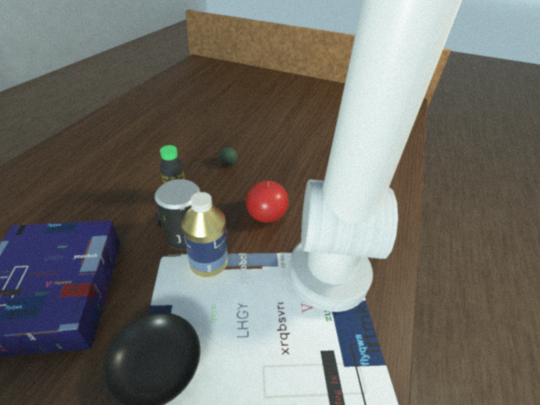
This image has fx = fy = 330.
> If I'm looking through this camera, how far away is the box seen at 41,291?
~45.1 cm
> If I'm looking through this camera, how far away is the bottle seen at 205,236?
~48.3 cm
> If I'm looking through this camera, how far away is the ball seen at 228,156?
~75.4 cm
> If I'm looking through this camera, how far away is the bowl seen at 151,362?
~44.6 cm
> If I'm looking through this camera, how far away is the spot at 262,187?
~61.5 cm
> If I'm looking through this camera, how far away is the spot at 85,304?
~44.3 cm
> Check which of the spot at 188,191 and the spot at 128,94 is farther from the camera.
the spot at 128,94
